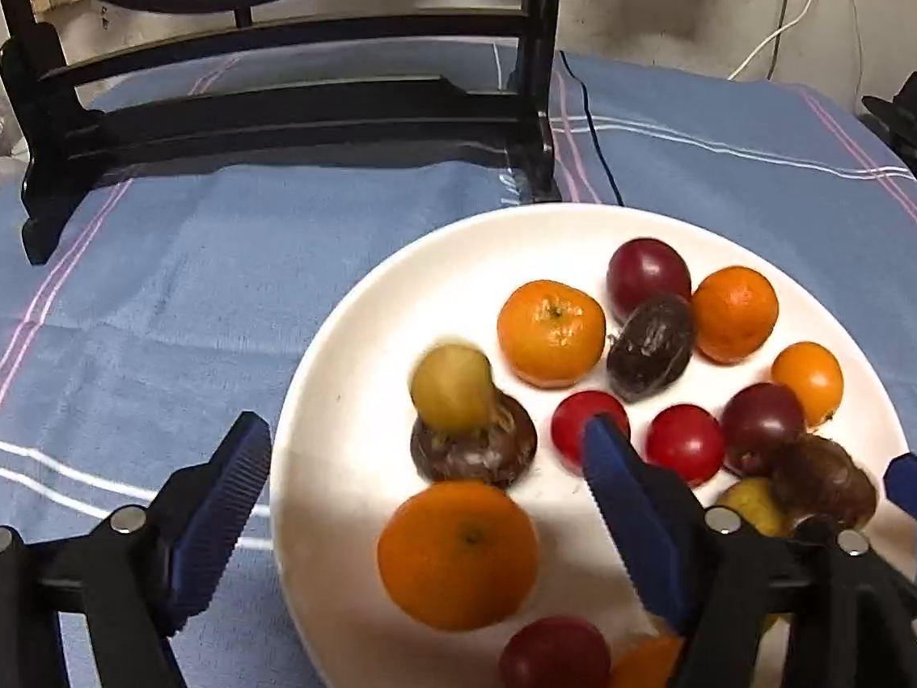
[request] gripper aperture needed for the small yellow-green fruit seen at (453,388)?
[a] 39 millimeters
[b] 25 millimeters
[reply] [b] 25 millimeters
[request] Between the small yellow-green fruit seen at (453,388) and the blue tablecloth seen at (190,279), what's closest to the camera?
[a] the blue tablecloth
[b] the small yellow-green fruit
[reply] [b] the small yellow-green fruit
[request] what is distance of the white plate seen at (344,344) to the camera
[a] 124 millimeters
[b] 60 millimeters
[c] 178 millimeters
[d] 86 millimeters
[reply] [c] 178 millimeters
